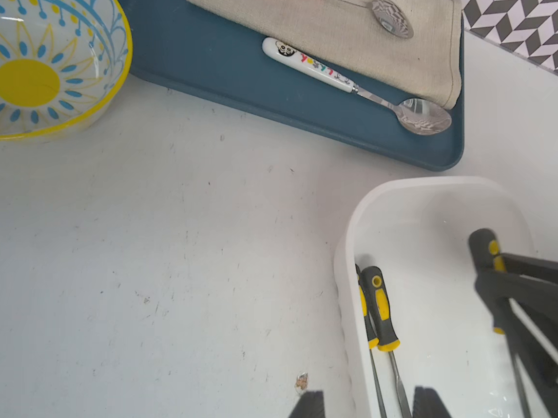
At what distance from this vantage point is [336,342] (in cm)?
25.6

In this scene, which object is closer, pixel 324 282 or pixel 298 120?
pixel 324 282

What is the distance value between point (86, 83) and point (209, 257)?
0.150 metres

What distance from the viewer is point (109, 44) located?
0.263m

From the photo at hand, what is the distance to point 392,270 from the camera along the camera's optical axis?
0.908ft

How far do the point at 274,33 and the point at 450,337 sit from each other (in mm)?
305

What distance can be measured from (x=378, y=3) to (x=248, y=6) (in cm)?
14.0

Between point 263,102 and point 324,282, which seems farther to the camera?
point 263,102

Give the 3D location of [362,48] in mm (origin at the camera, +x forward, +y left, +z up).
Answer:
(321, -86, 152)

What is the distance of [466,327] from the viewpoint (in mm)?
274

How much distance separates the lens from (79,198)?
0.256 m

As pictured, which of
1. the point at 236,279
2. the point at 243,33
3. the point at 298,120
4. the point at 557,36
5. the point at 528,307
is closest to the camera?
the point at 528,307

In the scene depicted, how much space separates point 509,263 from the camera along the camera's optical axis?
0.564 feet

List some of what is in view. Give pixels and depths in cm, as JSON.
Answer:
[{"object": "tray", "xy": [186, 51], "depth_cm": 29.7}]

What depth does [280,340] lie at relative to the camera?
25.1cm

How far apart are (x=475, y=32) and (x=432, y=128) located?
0.664ft

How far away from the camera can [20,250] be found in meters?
0.243

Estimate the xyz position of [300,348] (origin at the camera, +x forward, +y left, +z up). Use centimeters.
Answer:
(25.2, -1.9, -10.0)
